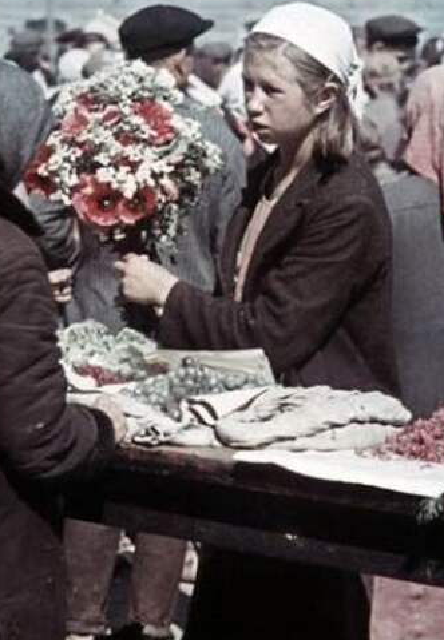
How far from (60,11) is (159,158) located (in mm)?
36981

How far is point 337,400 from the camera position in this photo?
16.9 feet

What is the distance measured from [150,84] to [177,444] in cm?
115

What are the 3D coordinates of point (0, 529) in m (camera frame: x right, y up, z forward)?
(-0.40, -0.38, 4.77)

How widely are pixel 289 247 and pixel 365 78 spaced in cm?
758

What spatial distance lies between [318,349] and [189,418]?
35 cm

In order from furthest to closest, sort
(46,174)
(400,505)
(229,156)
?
(229,156) > (46,174) > (400,505)

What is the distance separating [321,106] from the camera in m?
5.45

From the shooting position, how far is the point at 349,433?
16.5 feet

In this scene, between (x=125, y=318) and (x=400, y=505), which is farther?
(x=125, y=318)

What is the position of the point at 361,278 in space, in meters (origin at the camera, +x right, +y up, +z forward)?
(0.28, 0.08, 5.34)

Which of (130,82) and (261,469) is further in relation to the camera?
(130,82)

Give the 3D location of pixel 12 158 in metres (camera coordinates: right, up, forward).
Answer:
(-0.38, 0.29, 4.77)

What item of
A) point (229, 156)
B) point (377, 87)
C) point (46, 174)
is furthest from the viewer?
point (377, 87)

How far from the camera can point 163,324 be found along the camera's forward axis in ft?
18.2

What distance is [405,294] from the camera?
22.7ft

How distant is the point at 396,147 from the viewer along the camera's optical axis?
1256cm

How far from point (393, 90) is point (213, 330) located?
298 inches

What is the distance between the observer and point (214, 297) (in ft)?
18.2

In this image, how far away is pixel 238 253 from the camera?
562 centimetres

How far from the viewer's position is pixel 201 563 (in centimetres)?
554

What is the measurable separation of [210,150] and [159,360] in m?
0.62

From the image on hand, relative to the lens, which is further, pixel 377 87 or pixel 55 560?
pixel 377 87
